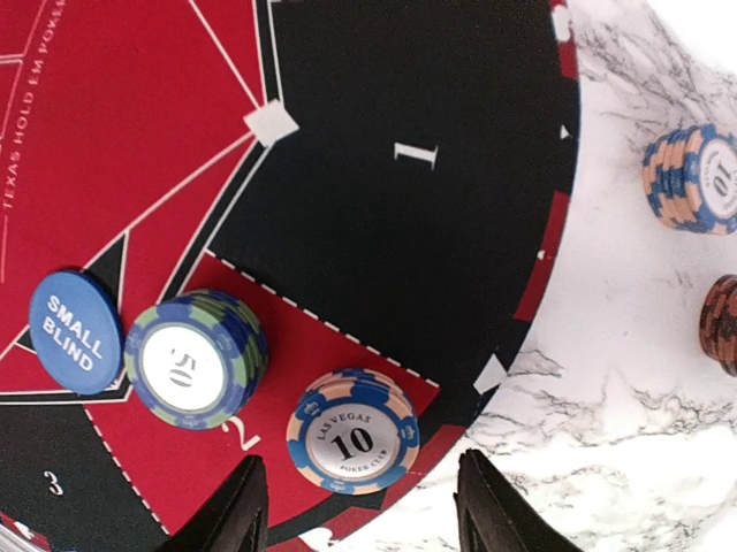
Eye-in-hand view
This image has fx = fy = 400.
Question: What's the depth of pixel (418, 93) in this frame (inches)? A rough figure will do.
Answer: 4 in

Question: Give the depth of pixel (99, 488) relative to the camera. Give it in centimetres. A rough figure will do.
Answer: 13 cm

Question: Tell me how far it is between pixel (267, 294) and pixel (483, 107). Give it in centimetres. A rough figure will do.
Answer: 9 cm

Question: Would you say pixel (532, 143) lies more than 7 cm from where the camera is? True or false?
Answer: True

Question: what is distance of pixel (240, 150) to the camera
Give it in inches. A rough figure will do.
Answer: 5 in

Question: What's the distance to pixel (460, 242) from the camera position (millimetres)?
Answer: 120 mm

